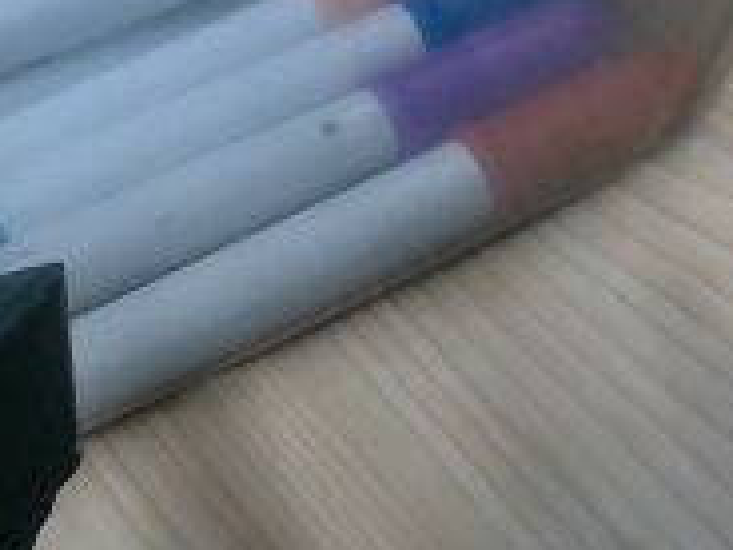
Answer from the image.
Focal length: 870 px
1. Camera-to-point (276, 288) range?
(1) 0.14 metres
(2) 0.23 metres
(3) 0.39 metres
1
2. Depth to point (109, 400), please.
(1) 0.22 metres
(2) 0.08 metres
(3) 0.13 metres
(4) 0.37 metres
3
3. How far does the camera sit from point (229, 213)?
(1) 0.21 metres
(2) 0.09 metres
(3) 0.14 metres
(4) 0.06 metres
3
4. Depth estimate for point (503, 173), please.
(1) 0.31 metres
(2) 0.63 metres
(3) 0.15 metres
3
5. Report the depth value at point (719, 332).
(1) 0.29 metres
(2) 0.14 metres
2
